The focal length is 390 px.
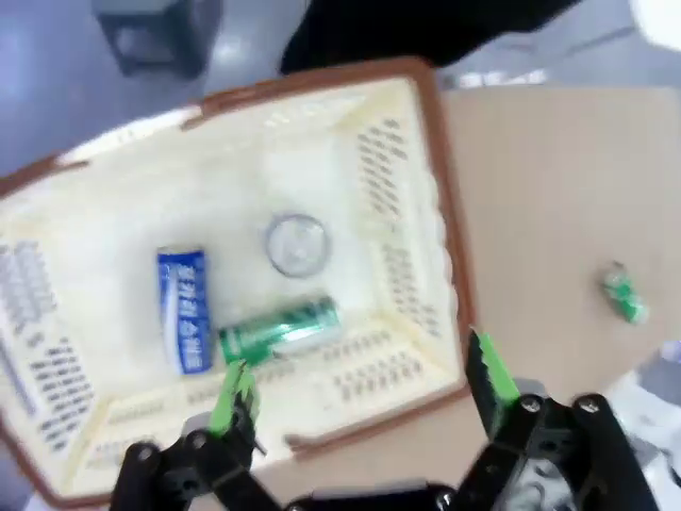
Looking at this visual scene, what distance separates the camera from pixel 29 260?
30.8cm

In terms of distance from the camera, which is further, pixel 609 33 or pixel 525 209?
pixel 609 33

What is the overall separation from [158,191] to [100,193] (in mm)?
69

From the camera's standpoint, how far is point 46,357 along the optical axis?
0.297m

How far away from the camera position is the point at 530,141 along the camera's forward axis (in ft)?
1.582

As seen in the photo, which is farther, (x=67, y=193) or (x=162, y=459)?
(x=67, y=193)

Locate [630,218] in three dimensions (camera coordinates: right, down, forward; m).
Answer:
(0.531, -0.078, 0.564)

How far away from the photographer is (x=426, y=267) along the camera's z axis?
30.5cm

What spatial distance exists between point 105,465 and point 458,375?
0.318 m

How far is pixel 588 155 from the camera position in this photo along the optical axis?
1.688ft

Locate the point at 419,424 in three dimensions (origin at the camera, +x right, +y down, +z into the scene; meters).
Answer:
(0.113, 0.234, 0.514)

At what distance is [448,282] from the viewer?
26.6 centimetres

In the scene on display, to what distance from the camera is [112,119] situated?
3.305 ft

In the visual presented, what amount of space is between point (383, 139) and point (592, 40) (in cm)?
188.1

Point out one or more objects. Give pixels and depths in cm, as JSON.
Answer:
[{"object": "blue can", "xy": [184, 323], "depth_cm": 36.7}, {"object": "green can", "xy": [279, 329], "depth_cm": 39.5}]

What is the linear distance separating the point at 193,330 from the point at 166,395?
0.099 metres

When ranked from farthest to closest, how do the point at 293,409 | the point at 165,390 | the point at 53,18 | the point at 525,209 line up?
the point at 53,18, the point at 525,209, the point at 165,390, the point at 293,409

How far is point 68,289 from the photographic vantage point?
0.370m
